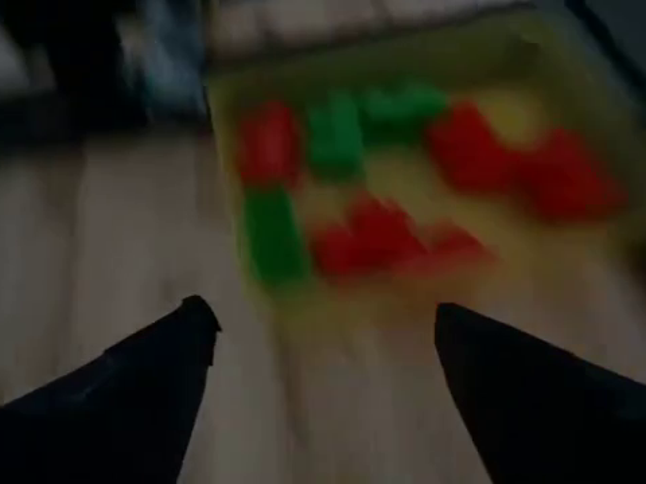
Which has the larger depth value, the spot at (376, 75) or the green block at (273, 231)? The spot at (376, 75) sits farther back.
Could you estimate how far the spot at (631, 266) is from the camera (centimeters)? Estimated at 30.6 cm.
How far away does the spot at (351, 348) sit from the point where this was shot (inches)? It's roughly 11.1 in from the lens.
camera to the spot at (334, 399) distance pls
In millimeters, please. Roughly 266 mm.
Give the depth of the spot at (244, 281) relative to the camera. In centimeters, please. It's 30.6 cm away.
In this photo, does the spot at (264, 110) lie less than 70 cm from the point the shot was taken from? Yes.
